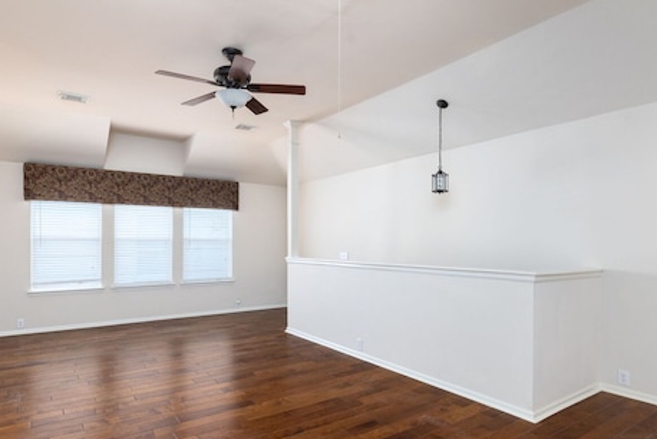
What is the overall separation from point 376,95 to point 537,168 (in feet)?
6.44

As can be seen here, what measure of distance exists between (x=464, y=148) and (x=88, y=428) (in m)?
4.79

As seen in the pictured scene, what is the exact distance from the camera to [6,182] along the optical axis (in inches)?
231

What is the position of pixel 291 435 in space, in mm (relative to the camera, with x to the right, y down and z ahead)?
(-266, 1566, 2785)

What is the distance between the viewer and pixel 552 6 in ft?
10.1

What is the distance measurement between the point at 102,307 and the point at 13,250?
1.48 meters

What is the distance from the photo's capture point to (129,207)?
681 centimetres

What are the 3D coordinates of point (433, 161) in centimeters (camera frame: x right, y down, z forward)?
(142, -77, 550)

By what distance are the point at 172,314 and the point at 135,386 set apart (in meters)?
3.51

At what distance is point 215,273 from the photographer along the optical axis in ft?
25.3

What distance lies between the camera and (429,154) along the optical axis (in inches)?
218

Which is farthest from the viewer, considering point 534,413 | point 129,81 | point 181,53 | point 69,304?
point 69,304

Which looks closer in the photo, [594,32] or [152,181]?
[594,32]

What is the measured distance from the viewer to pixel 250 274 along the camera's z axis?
26.4 feet

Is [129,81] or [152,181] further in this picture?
[152,181]

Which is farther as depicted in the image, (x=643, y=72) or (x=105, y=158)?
(x=105, y=158)

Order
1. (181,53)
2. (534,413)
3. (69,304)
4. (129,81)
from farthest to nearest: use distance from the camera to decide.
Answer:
1. (69,304)
2. (129,81)
3. (181,53)
4. (534,413)

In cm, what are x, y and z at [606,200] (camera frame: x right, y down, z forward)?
(260, -17, 380)

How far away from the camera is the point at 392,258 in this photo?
20.0ft

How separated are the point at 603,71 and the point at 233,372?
4.45 m

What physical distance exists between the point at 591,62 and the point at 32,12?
174 inches

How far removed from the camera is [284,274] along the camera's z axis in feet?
28.1

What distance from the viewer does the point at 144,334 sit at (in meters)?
5.80
